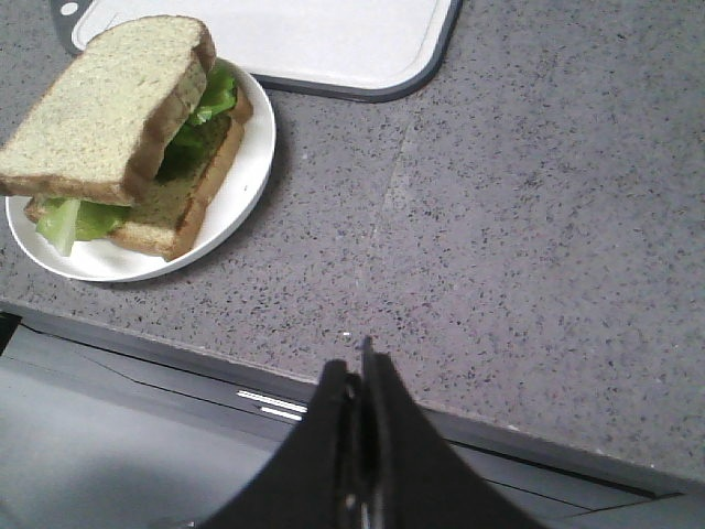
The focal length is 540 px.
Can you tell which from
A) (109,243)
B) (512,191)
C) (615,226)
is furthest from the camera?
(109,243)

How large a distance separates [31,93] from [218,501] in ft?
2.93

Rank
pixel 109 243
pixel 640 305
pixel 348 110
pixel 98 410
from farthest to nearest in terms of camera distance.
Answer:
1. pixel 98 410
2. pixel 348 110
3. pixel 109 243
4. pixel 640 305

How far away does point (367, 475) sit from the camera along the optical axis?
0.328ft

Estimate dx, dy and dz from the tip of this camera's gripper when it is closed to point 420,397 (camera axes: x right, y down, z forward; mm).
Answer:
(33, 43, 162)

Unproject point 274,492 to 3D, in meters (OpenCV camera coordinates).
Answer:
(-0.009, 0.030, 0.069)

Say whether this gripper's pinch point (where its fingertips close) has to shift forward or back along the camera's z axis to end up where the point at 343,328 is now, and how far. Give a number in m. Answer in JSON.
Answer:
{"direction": "forward", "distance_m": 0.185}

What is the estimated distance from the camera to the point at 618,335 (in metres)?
0.28

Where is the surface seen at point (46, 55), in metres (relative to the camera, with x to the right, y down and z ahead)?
(-0.252, -0.163, 0.456)

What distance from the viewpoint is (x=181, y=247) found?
0.33m

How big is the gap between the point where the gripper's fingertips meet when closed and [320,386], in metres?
0.02

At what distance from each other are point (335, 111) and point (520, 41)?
0.452 feet

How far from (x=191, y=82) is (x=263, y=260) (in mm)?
112

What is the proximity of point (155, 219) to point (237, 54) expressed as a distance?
0.511 feet

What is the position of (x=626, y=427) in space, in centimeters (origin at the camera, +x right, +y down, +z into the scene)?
(13.0, 8.2, 25.7)

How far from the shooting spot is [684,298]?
0.28 m

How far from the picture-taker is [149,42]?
0.34 m

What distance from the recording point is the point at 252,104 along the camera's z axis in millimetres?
381

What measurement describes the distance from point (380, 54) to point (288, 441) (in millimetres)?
349

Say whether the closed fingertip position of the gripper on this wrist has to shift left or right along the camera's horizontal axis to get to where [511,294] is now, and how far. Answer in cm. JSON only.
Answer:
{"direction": "right", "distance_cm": 8.5}

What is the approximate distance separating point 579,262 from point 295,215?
168 mm

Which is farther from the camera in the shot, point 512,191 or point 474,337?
point 512,191

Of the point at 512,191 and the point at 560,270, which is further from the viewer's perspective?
the point at 512,191

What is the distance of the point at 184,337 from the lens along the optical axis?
1.030ft

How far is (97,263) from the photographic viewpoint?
13.43 inches

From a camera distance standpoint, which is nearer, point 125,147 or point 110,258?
point 125,147

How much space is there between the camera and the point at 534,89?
1.177 feet
